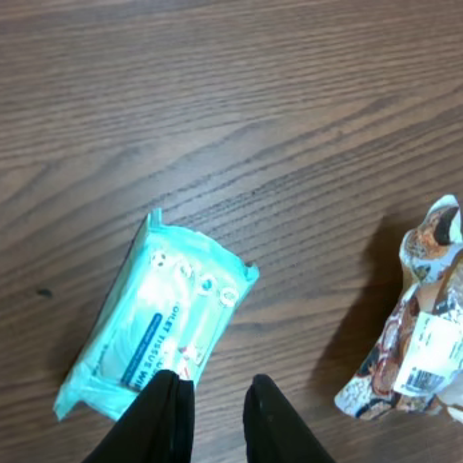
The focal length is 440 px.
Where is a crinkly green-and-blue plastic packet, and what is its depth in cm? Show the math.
Pixel: (183, 282)
Endpoints: (109, 415), (207, 238)
Apparent size = sqrt((207 - 109)^2 + (415 - 238)^2) = 202 px
Physical size: about 11.6 cm
Distance = focal length * physical size / apparent size = 440 * 11.6 / 202 = 25.3 cm
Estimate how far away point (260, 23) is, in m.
0.29
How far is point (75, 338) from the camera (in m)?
0.26
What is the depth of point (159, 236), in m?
0.25
